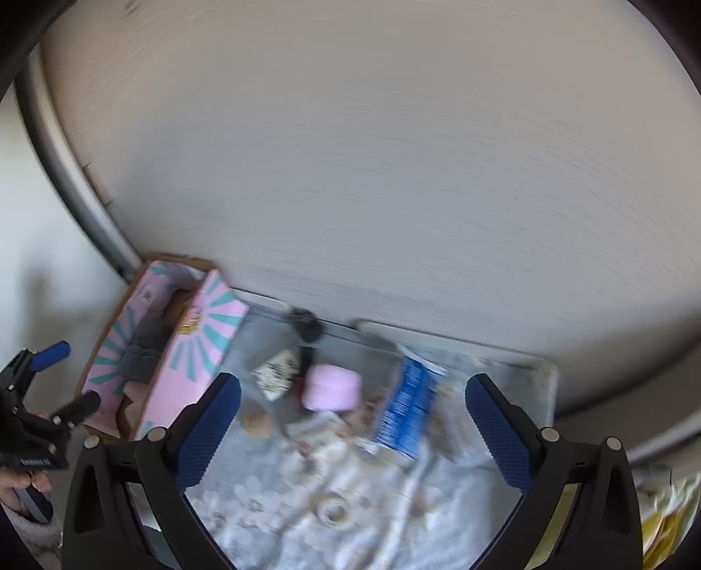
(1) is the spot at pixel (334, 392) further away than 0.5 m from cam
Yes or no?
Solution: no
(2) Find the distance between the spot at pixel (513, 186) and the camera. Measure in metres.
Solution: 0.146 m
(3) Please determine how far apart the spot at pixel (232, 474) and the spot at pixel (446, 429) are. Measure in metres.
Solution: 0.279 m
